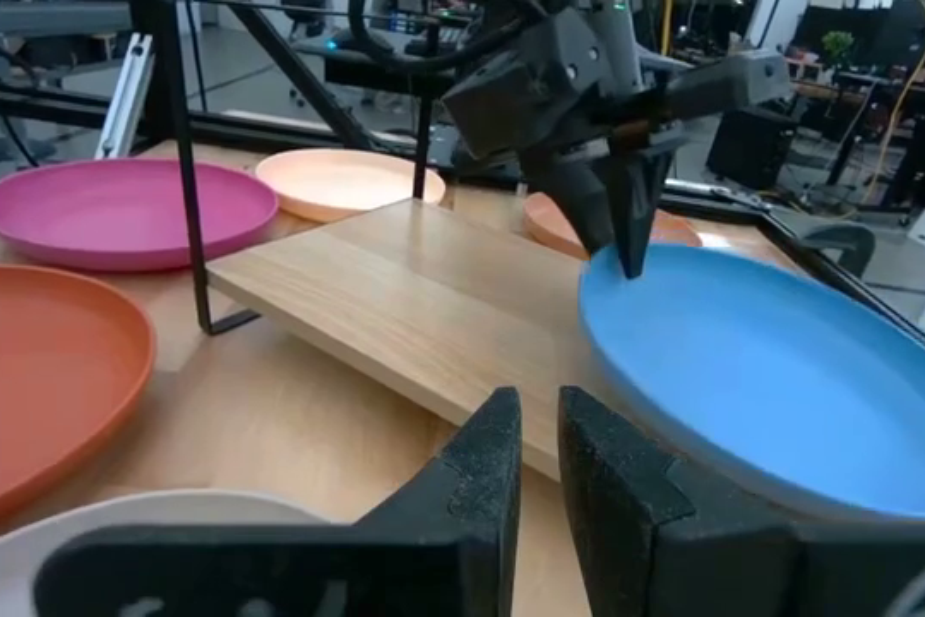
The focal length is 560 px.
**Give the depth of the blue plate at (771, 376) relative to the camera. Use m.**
~0.29 metres

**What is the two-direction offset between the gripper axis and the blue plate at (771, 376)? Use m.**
right 0.14 metres / down 0.08 metres

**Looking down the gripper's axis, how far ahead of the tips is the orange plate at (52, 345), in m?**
~0.17 metres

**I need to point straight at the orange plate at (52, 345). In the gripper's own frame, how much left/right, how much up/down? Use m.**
left 0.24 metres / down 0.06 metres

